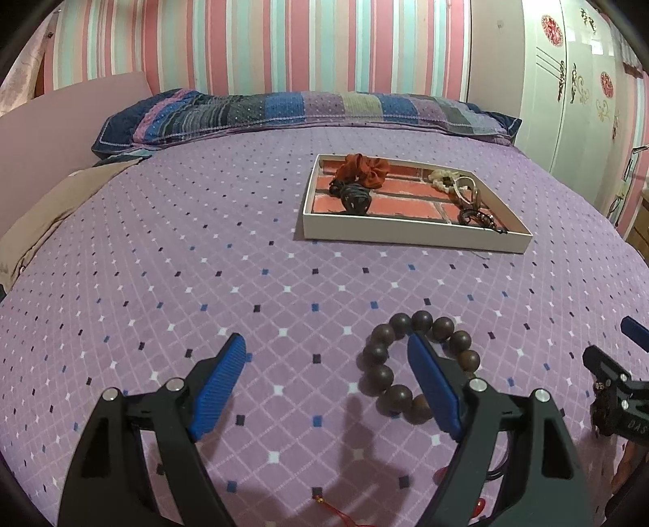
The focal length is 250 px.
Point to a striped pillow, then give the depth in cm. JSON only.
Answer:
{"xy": [308, 112], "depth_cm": 87.2}

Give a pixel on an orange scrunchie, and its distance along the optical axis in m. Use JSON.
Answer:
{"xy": [363, 168], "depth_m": 0.391}

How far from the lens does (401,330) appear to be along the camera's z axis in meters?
0.190

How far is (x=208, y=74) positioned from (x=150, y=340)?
1.761 metres

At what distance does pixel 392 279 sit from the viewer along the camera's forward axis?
0.250m

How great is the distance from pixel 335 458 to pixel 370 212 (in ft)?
1.007

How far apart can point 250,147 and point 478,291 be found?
0.688 metres

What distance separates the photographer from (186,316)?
20.7 cm

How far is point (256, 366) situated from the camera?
0.572ft

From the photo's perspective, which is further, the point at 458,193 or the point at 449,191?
the point at 449,191

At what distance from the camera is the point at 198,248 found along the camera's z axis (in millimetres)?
289

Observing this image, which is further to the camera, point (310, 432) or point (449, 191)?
point (449, 191)

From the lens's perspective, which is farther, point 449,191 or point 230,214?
point 449,191

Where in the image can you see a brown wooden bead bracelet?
(381,375)

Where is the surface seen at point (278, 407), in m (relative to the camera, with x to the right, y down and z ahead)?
(-0.032, 0.097, 0.150)

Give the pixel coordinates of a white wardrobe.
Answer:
(576, 81)

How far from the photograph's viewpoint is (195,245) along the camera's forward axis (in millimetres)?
295

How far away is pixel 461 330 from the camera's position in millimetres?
178

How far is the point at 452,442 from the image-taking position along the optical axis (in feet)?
0.399

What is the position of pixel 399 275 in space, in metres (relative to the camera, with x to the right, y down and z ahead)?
(0.078, 0.010, 0.255)

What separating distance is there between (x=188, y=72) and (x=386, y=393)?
6.382 feet

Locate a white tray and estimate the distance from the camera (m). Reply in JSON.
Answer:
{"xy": [414, 234], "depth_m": 0.284}
